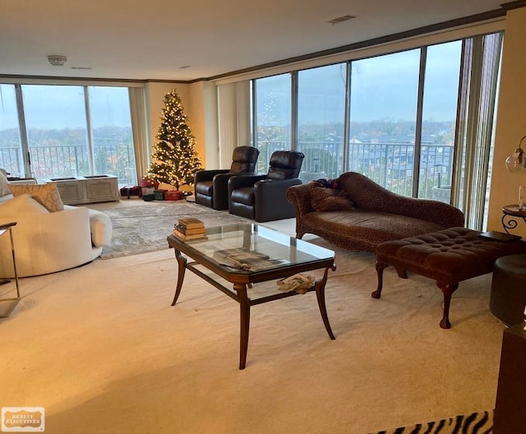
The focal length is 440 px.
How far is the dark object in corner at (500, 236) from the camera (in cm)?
338.5
